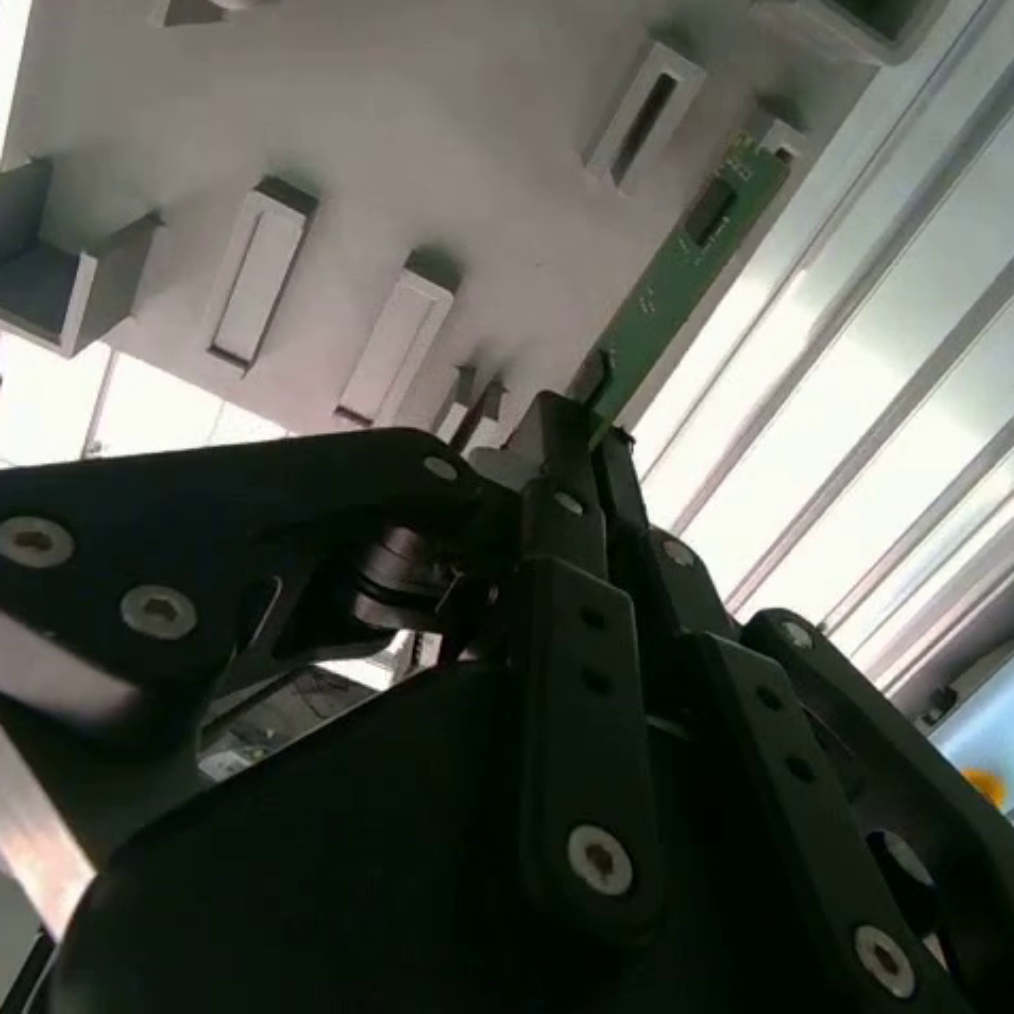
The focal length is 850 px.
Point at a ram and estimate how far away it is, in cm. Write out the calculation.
Pixel: (689, 258)
Edges: (614, 367), (766, 152)
Size in the image = sqrt((766 - 614)^2 + (367 - 152)^2) = 263 px
Actual size: about 4.6 cm
Depth = focal length * actual size / size in the image = 850 * 4.6 / 263 = 14.9 cm
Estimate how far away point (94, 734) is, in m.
0.07
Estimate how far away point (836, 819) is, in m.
0.08
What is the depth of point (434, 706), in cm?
8.1
